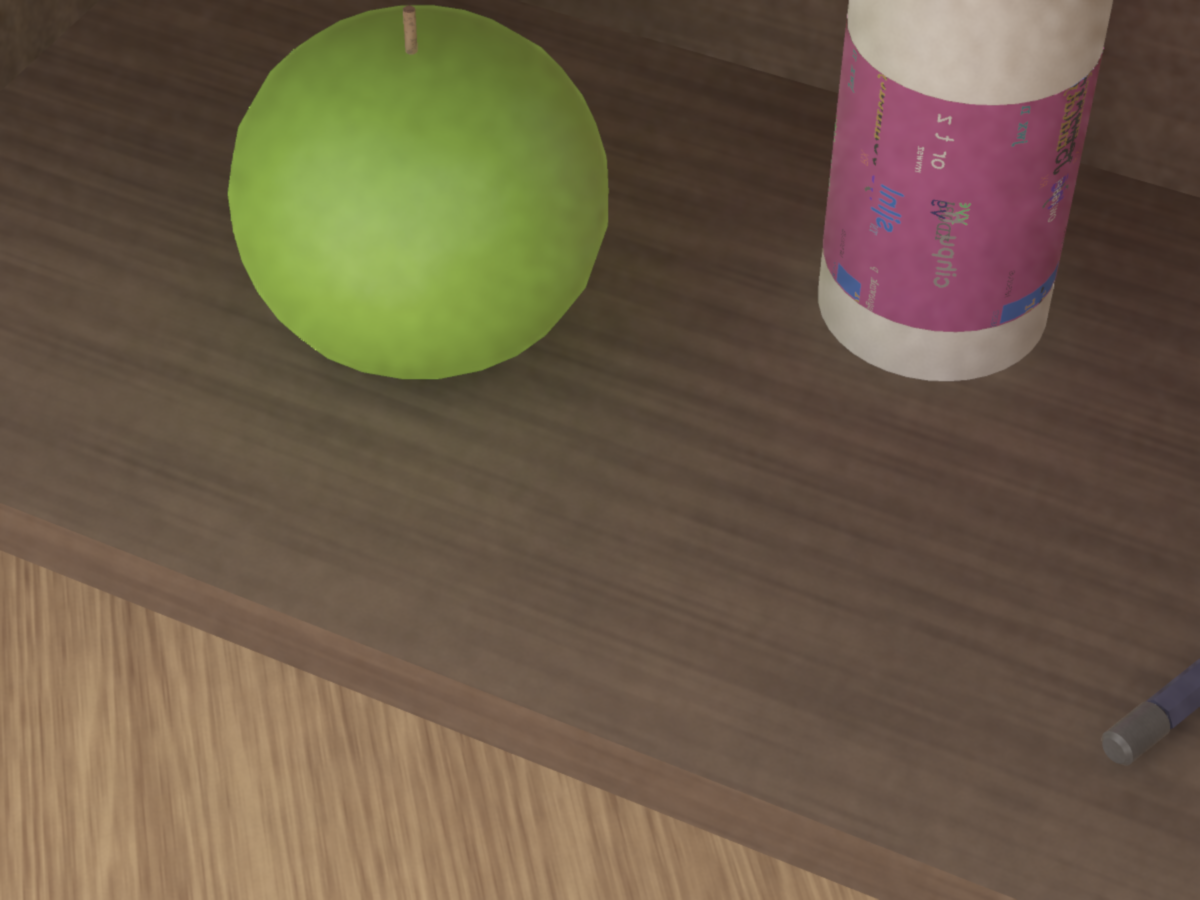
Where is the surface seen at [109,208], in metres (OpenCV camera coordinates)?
(-0.118, -0.058, 0.544)

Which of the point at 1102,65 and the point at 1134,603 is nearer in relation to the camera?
the point at 1134,603

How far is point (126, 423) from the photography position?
0.493m

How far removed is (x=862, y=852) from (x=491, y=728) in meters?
0.079

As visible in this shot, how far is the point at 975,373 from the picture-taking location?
1.656 ft

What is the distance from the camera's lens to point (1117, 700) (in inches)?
17.45

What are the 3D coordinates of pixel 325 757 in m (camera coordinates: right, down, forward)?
(-0.055, 0.062, 0.453)

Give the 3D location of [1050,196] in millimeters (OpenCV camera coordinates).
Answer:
(95, -53, 475)

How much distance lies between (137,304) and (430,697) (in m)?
0.129

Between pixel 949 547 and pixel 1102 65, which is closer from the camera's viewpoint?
pixel 949 547

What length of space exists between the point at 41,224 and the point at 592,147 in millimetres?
147

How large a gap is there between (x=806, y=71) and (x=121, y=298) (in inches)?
7.22

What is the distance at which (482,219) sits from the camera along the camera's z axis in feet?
1.487

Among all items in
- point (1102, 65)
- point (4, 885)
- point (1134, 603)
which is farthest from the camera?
point (1102, 65)

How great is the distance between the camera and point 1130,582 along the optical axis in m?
0.465

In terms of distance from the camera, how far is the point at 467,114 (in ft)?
1.491

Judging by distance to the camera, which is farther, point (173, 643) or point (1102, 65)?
point (1102, 65)

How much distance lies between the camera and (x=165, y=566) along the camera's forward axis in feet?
1.525

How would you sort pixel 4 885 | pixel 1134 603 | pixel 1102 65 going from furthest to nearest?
1. pixel 1102 65
2. pixel 1134 603
3. pixel 4 885

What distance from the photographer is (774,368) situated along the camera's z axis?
0.507m

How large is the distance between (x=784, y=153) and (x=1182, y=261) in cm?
10.0

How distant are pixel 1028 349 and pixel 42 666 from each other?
0.743 feet

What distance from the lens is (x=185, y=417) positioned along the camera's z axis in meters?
0.495
